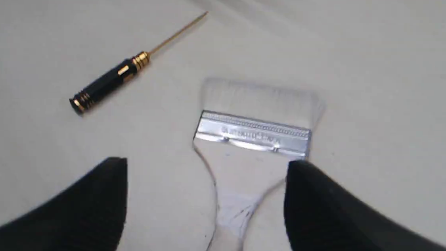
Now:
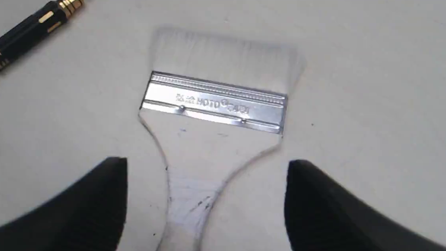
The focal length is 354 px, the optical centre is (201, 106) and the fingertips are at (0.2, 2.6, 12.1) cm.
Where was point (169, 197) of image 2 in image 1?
[217, 205]
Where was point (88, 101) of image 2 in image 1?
[153, 133]
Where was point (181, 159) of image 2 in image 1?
[226, 177]
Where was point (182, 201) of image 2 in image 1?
[227, 208]
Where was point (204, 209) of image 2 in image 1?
[245, 216]
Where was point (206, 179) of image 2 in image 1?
[246, 193]
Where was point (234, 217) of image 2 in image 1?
[270, 225]
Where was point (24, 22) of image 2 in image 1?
[107, 73]
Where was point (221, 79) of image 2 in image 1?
[257, 116]
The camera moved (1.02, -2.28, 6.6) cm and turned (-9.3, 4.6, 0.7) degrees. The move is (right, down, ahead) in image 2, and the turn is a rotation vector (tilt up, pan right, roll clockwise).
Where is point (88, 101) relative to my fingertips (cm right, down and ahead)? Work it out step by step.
Match in image 1: (153, 133)
Lens distortion: small
Corrected for the turn = (153, 133) rotated by (9.3, -4.6, -0.7) degrees = (124, 76)
Shift in x = 124 - 88 = 36 px
Pixels from centre = 124 - 201 = -77 px
Depth = (focal length * move right - pixels from centre * move ahead) / shift = (354 * 1.02 - (-77) * 6.6) / 36 = (361.08 - (-508.2)) / 36 = 869.28 / 36 = 24.1 cm
Right of the camera = (x - centre x) * depth / focal length = (88 - 201) * 24.1 / 354 = -7.7 cm
Down from the camera = (y - centre y) * depth / focal length = (101 - 106) * 24.1 / 354 = -0.3 cm
From the fingertips = (right, down, depth) - fingertips = (-7.7, -0.3, 24.1) - (0.2, 2.6, 12.1) = (-7.9, -2.9, 12.0) cm
Would the fingertips close on that exact spot? no
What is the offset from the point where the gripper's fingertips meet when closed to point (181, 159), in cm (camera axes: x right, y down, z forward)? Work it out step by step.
Match in image 1: (226, 177)
Lens distortion: small
Corrected for the turn = (226, 177) rotated by (9.3, -4.6, -0.7) degrees = (198, 118)
Shift in y = 118 - 159 = -41 px
Pixels from centre = 118 - 106 = 12 px
Depth = (focal length * move down - pixels from centre * move ahead) / shift = (354 * (-2.28) - 12 * 6.6) / (-41) = (-807.12 - 79.2) / (-41) = -886.32 / (-41) = 21.6 cm
Right of the camera = (x - centre x) * depth / focal length = (181 - 201) * 21.6 / 354 = -1.2 cm
Down from the camera = (y - centre y) * depth / focal length = (159 - 106) * 21.6 / 354 = 3.2 cm
From the fingertips = (right, down, depth) - fingertips = (-1.2, 3.2, 21.6) - (0.2, 2.6, 12.1) = (-1.4, 0.6, 9.5) cm
Would the fingertips close on that exact spot? no
